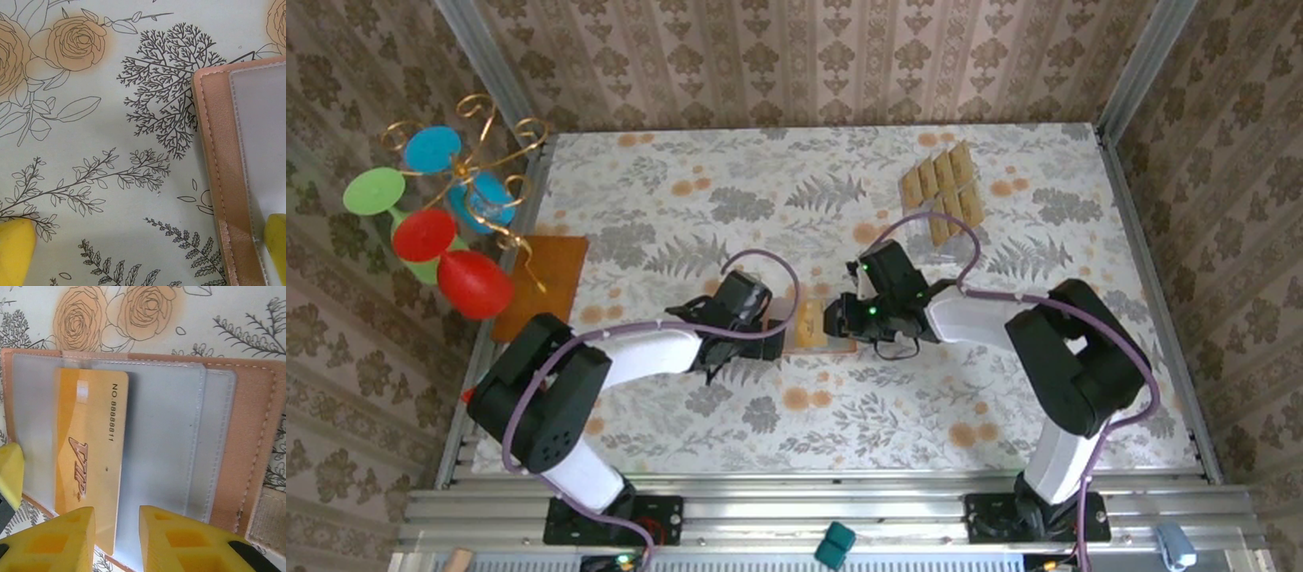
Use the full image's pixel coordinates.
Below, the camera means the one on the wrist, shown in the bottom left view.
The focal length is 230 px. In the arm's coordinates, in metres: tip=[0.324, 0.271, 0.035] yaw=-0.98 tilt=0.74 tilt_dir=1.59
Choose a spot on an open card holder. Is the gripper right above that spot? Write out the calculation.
Open card holder: at (255, 434)
Where the gripper would land: (144, 500)
Gap right in the image: about 0.045 m
Gap up in the image: about 0.033 m
Image right, in the arm's axes = (cos(yaw), sin(yaw)) = (cos(-0.98), sin(-0.98)) = (0.557, -0.830)
Image up, in the arm's axes = (-sin(yaw), cos(yaw)) = (0.830, 0.557)
Move = gap right * image right + gap up * image up = 0.045 * (0.557, -0.830) + 0.033 * (0.830, 0.557) = (0.052, -0.019) m
New position = tip + move = (0.324, 0.271) + (0.052, -0.019) = (0.376, 0.252) m
Distance to move = sqrt(0.052^2 + (-0.019)^2) = 0.055 m
Lined up (within 0.02 m)? 0.055 >= 0.02, so no
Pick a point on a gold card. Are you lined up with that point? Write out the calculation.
Gold card: at (91, 464)
Where the gripper would land: (144, 500)
Gap right in the image: about -0.022 m
Gap up in the image: about 0.017 m
Image right, in the arm's axes = (cos(yaw), sin(yaw)) = (cos(-0.98), sin(-0.98)) = (0.557, -0.830)
Image up, in the arm's axes = (-sin(yaw), cos(yaw)) = (0.830, 0.557)
Move = gap right * image right + gap up * image up = -0.022 * (0.557, -0.830) + 0.017 * (0.830, 0.557) = (0.002, 0.028) m
New position = tip + move = (0.324, 0.271) + (0.002, 0.028) = (0.326, 0.299) m
Distance to move = sqrt(0.002^2 + 0.028^2) = 0.028 m
Lined up (within 0.02 m)? 0.028 >= 0.02, so no
